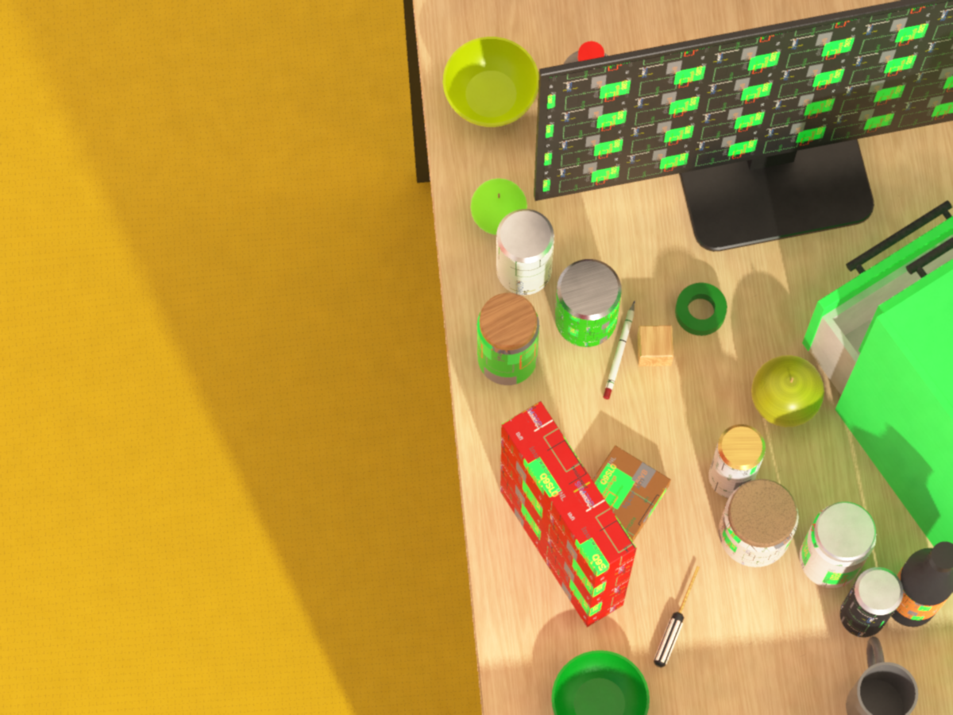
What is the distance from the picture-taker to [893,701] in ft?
9.511

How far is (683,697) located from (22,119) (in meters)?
1.675

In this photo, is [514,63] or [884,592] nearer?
[884,592]

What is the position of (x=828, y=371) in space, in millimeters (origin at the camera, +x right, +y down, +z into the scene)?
(410, 16, 2995)

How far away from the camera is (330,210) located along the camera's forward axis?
400.9cm

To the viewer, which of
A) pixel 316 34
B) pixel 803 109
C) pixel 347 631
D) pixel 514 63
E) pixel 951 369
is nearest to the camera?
pixel 951 369

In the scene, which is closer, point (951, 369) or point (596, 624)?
point (951, 369)

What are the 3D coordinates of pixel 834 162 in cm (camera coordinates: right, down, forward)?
(43.0, -23.4, 309.0)

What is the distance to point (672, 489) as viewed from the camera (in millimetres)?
2979

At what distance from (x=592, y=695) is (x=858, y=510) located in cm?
36.6

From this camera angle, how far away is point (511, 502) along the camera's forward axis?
2.946m

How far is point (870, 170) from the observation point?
3097 mm

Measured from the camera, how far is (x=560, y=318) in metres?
2.985

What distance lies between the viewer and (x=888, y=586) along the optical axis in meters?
2.806

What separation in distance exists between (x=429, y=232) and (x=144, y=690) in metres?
0.829

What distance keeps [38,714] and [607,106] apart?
1.494 metres

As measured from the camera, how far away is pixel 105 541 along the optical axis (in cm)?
385.2
